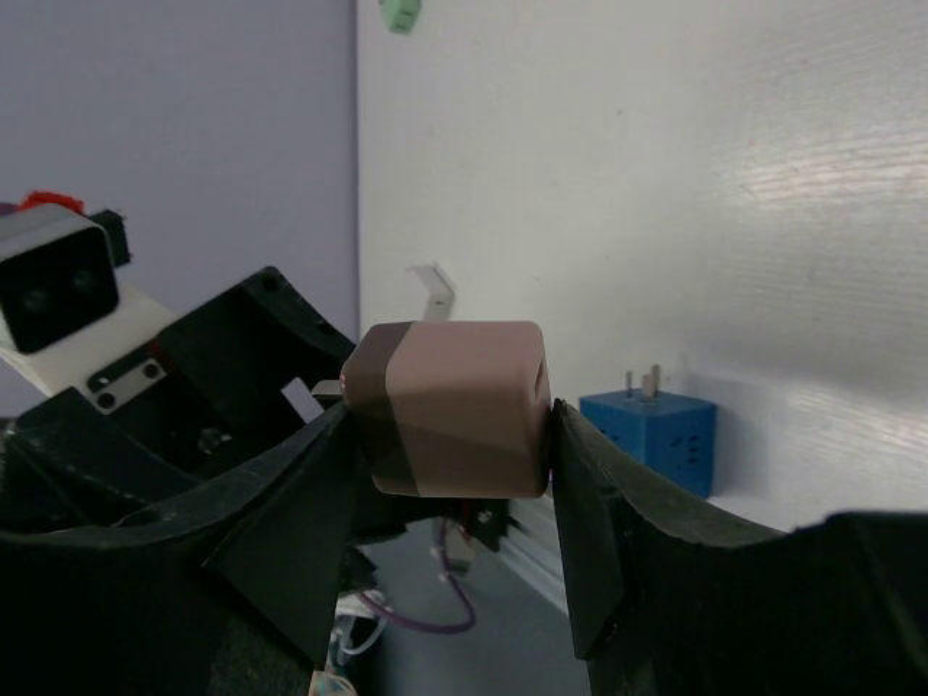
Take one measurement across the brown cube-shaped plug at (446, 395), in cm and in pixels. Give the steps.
Physical size ≈ 4.4 cm
Opposite edges: (446, 321), (446, 498)
Size in pixels = 498 − 321 = 177 px
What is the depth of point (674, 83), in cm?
34.1
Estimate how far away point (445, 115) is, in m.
0.578
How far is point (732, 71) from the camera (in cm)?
30.9
